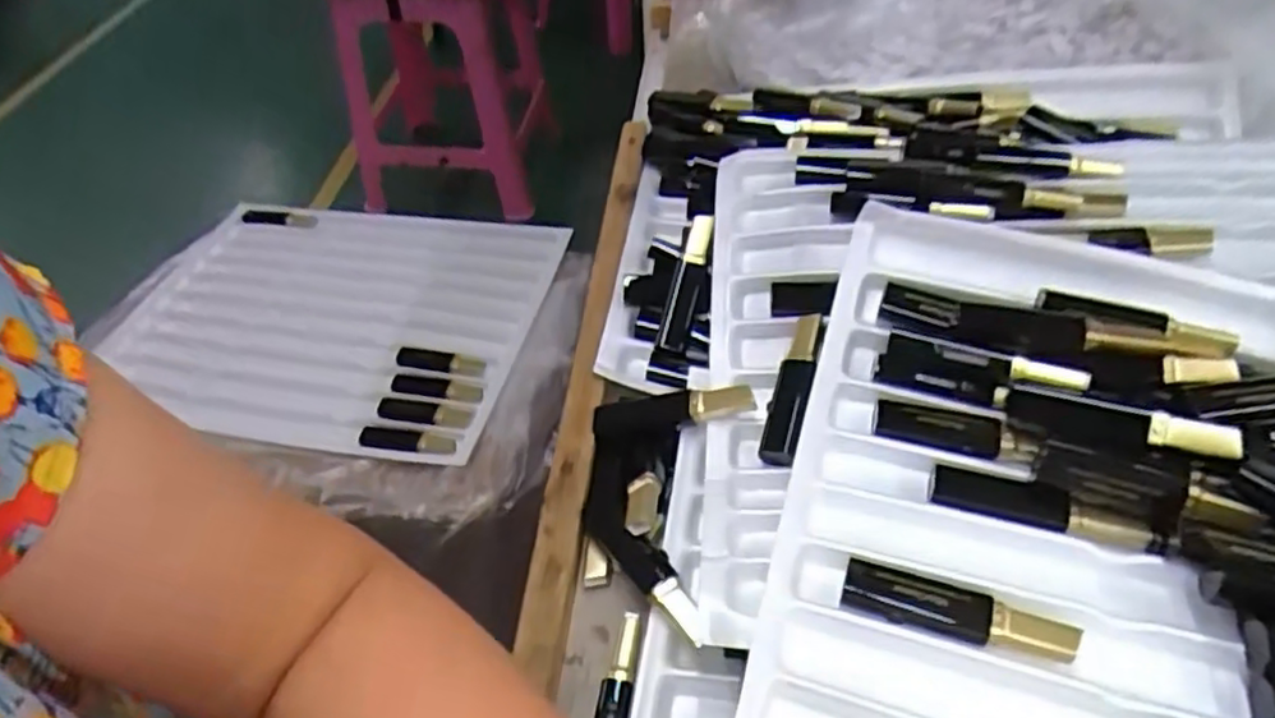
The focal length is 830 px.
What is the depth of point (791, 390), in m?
0.40
